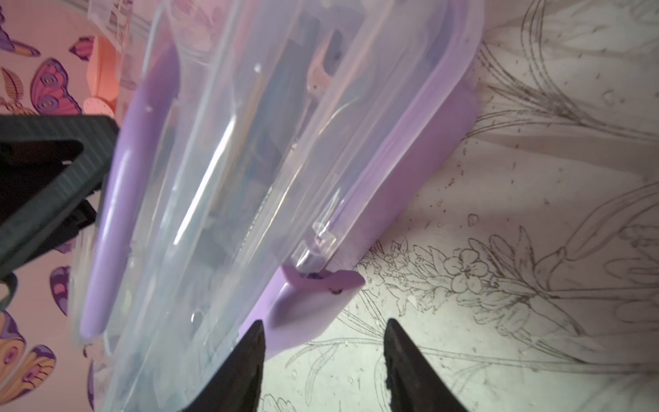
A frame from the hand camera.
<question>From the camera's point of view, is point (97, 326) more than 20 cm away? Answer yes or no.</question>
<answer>No.</answer>
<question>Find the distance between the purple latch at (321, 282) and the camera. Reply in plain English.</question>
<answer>It's 10.2 cm away.</answer>
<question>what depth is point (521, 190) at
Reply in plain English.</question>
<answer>Close to 11.5 cm.</answer>
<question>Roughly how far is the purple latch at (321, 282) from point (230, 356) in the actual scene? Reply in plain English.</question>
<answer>roughly 4.2 cm</answer>
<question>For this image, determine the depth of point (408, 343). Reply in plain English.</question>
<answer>The camera is 7.9 cm from point (408, 343).</answer>
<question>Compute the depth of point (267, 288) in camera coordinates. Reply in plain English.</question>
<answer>It's about 9.9 cm away.</answer>
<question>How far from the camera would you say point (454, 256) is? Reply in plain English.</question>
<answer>13.2 cm, roughly.</answer>
